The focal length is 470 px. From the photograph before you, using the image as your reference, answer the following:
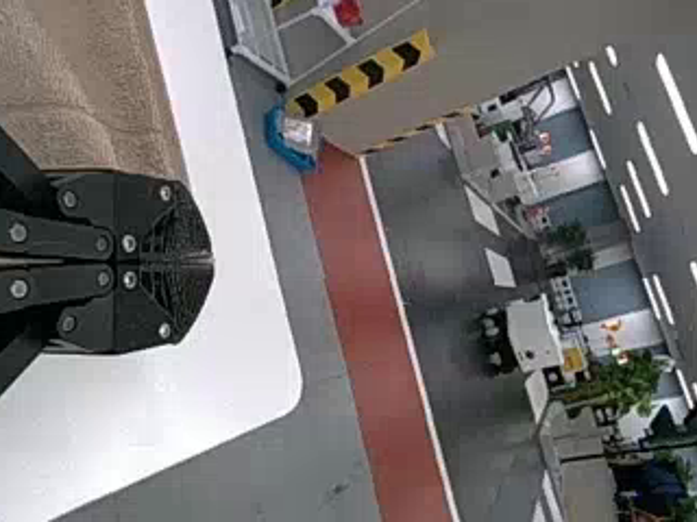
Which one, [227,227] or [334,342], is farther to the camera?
[334,342]

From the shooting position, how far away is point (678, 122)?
5479 millimetres

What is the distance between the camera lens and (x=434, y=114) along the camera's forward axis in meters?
2.712

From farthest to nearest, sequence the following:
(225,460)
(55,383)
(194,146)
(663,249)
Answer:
(663,249) > (225,460) > (194,146) > (55,383)

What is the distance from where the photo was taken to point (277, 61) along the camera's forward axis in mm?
2342

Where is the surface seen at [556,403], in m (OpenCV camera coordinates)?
(3.290, 2.257, 7.307)

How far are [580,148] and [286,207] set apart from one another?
12.364m

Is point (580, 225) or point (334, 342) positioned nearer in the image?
point (334, 342)

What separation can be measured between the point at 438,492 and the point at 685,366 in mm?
10401

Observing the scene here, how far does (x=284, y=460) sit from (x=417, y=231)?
8.332 ft

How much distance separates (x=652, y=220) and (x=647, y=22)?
304.05 inches

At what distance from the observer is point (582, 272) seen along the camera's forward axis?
13309 mm

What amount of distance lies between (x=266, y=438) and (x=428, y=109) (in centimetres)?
194.8

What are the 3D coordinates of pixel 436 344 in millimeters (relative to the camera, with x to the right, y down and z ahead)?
(645, 611, 3423)

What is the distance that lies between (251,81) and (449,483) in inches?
99.23

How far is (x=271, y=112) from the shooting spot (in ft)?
7.248

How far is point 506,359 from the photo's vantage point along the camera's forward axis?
16.001 feet

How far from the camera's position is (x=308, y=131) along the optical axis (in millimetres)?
2256

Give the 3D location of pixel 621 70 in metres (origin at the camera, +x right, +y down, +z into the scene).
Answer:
(4.378, -3.055, 7.302)

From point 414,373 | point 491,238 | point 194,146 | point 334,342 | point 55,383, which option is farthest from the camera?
point 491,238

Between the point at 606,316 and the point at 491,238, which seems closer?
the point at 491,238

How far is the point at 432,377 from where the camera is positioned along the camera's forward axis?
3128 millimetres

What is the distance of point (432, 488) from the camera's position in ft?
8.492
